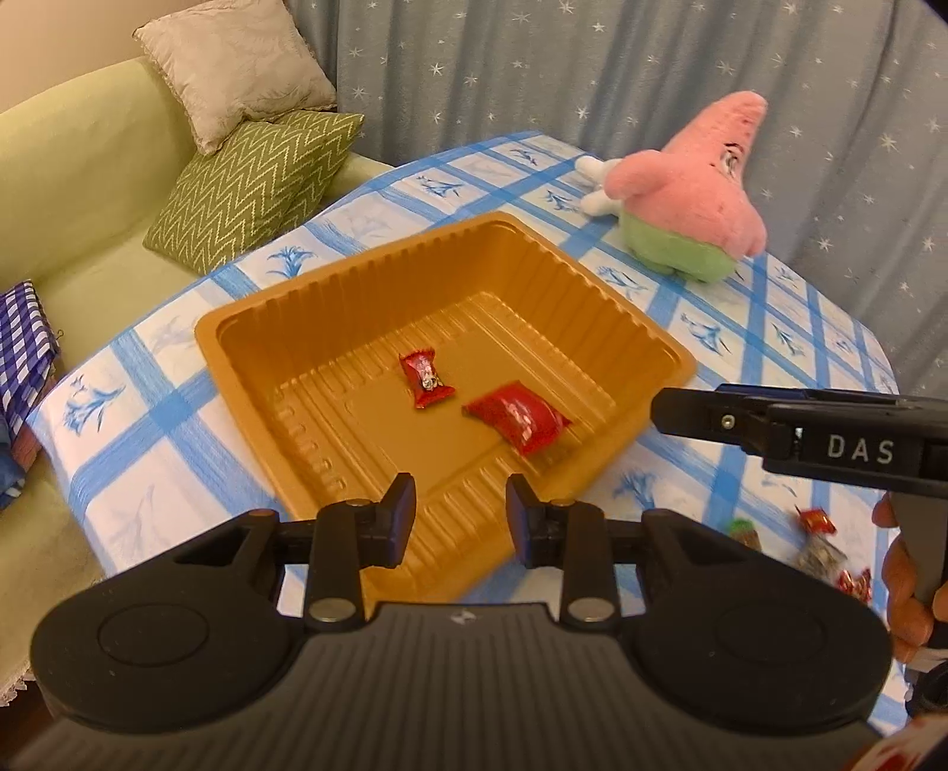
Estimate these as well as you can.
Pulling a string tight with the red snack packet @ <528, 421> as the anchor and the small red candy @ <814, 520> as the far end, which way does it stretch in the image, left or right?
right
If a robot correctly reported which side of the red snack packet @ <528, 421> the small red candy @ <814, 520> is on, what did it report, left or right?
right
